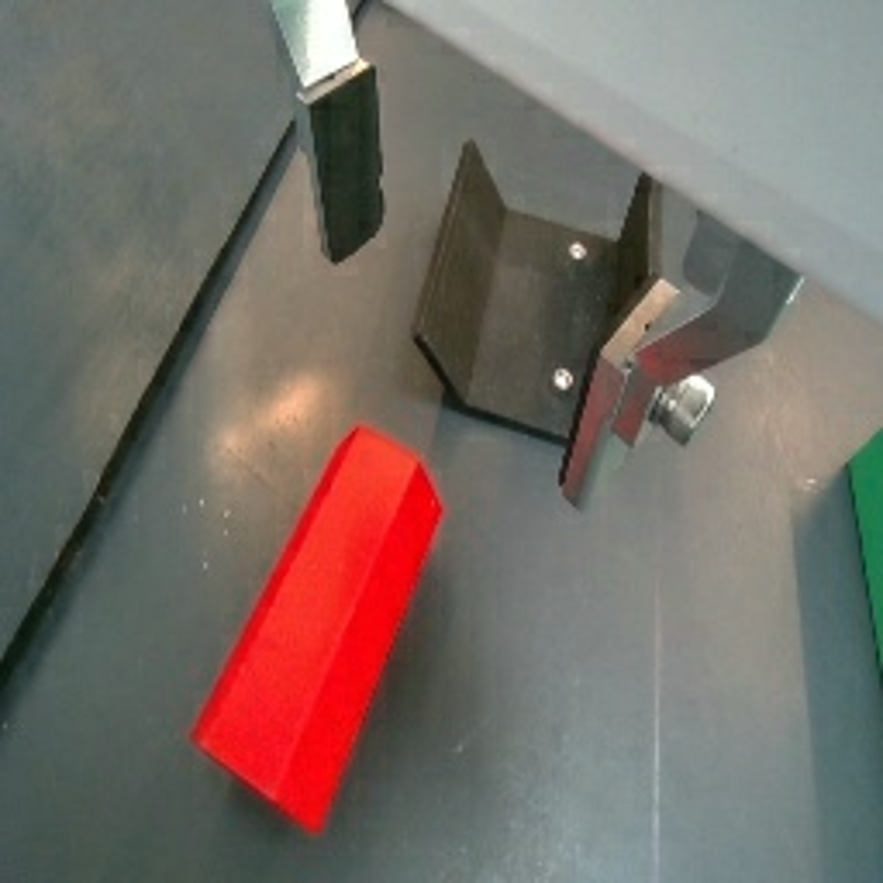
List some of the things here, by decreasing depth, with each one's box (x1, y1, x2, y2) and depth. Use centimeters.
- black metal bracket: [414, 141, 659, 442], 29.7 cm
- green block: [849, 431, 883, 666], 26.3 cm
- red hexagonal block: [193, 428, 442, 831], 16.6 cm

